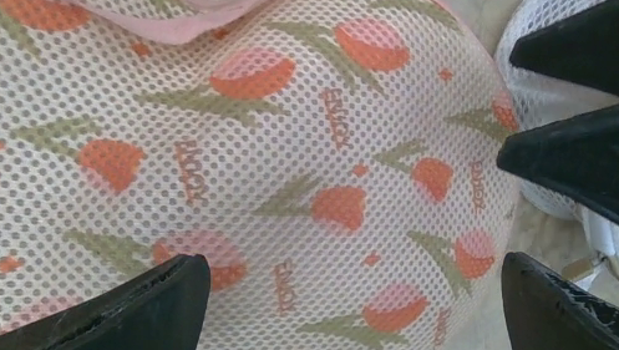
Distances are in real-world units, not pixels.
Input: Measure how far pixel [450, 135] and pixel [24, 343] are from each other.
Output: 170 mm.
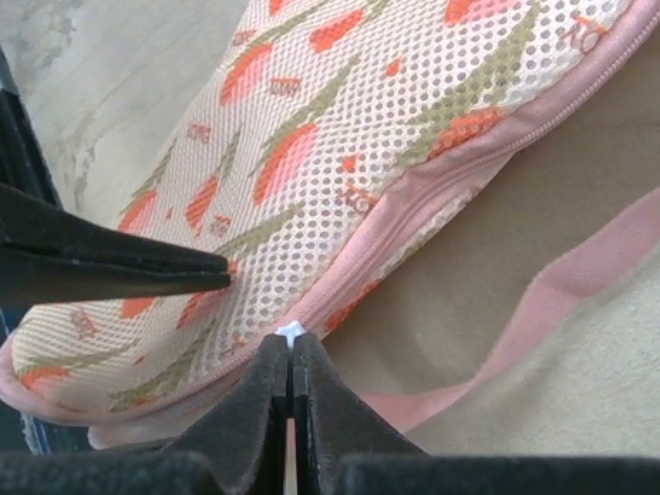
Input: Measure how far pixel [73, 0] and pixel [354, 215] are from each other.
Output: 355 mm.
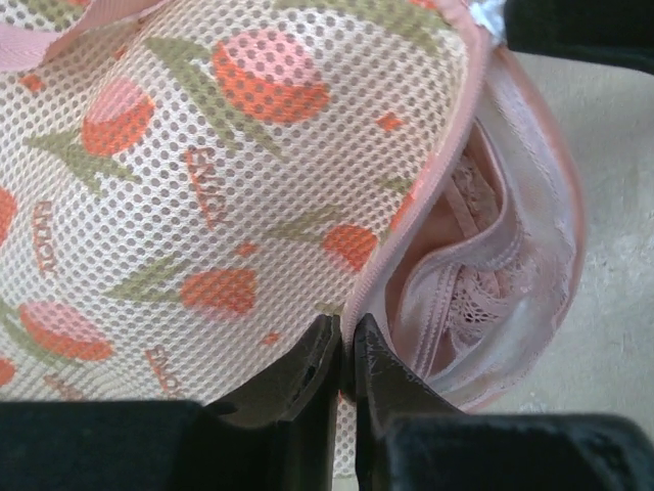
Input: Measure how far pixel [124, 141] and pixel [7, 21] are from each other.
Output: 54 mm.
